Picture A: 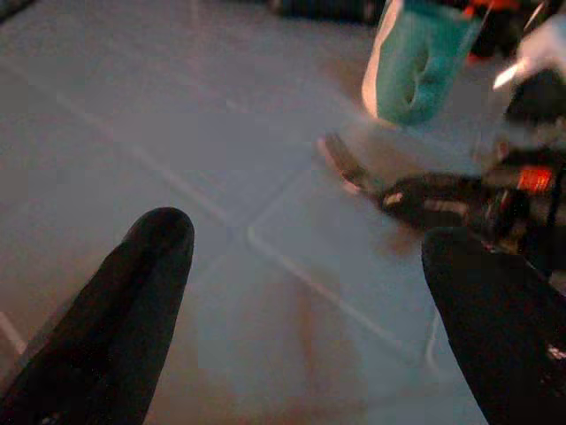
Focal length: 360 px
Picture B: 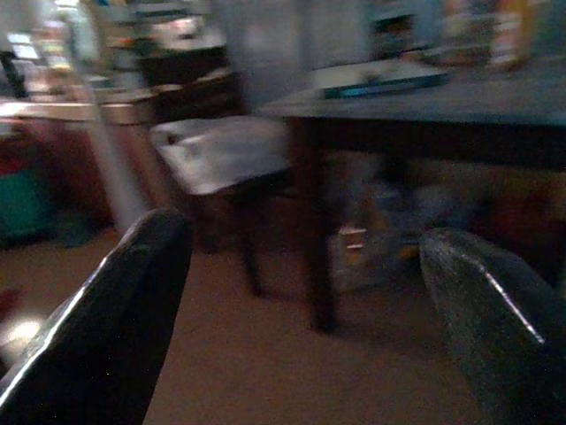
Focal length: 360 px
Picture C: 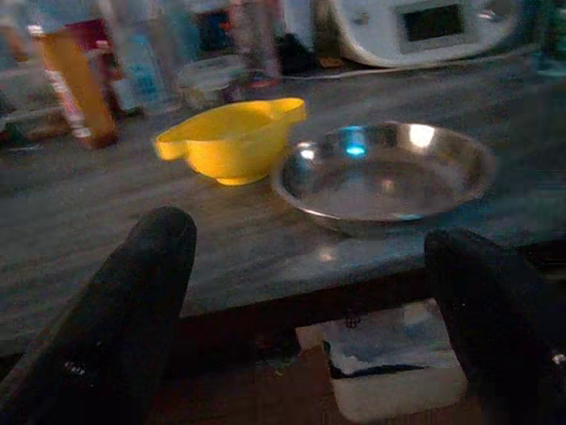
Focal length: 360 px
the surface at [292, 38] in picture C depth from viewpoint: 26.0 in
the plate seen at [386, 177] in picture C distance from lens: 11.3 in
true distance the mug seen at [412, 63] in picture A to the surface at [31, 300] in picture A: 11.2 in
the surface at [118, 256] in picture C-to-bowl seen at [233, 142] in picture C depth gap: 8.5 in
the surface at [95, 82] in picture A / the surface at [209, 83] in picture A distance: 3.7 in
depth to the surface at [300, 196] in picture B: 33.8 in
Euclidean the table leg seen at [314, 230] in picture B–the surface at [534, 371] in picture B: 32.3 in
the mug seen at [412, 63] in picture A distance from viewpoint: 11.0 in
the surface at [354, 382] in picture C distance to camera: 26.6 in
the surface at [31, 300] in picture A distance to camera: 5.7 in
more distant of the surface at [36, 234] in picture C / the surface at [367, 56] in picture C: The surface at [367, 56] in picture C
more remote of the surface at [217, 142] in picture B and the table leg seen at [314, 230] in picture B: The surface at [217, 142] in picture B
